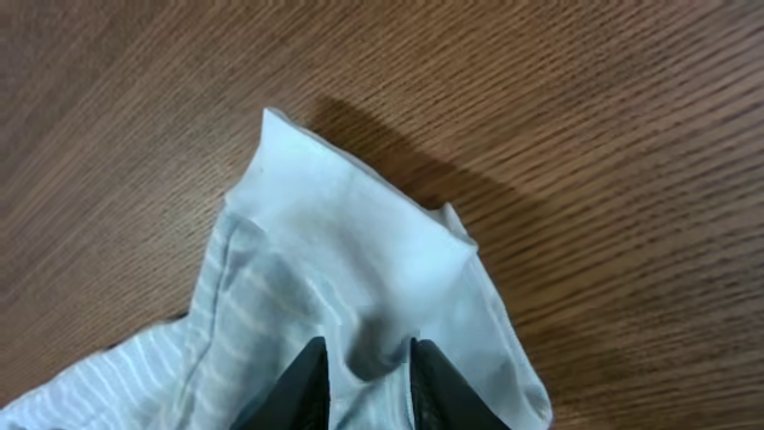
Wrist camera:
how far left-right is the striped cloth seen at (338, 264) relative to the hand left 1.3 centimetres
My hand camera: how far up or down to the striped cloth from my aim? up 0.4 centimetres
Project the fingertip-to-striped cloth vector onto the approach axis: how long is it? 3.5 centimetres
